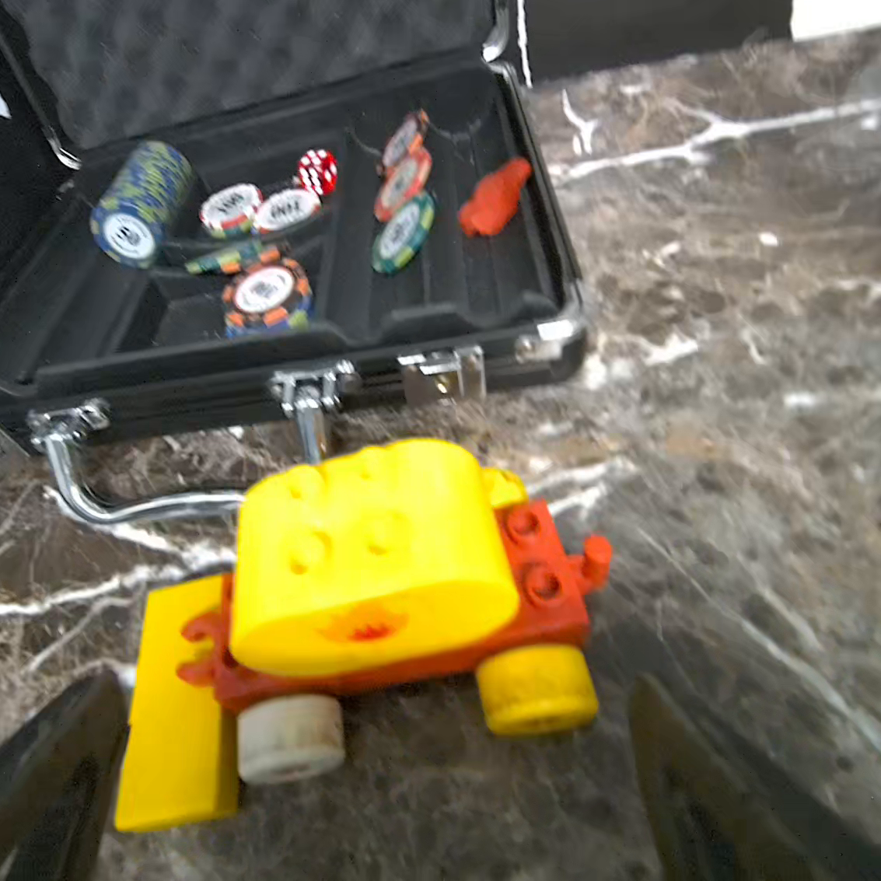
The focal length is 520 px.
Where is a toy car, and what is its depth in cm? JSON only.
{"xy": [403, 575], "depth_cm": 10.2}
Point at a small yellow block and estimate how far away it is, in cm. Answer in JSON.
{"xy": [180, 781], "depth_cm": 13.4}
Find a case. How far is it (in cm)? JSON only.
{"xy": [248, 56], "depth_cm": 31.6}
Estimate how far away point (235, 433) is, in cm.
22.2
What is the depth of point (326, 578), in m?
0.103
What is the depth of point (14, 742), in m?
0.073
